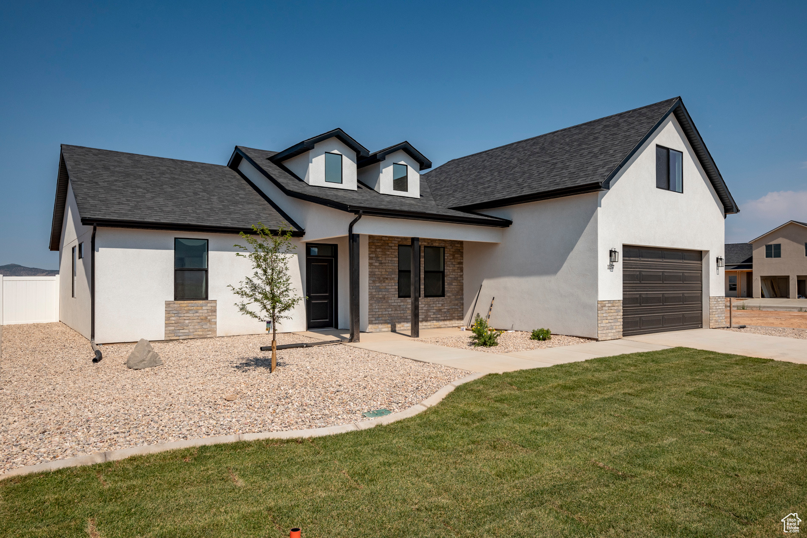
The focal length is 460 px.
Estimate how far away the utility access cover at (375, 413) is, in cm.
594.9
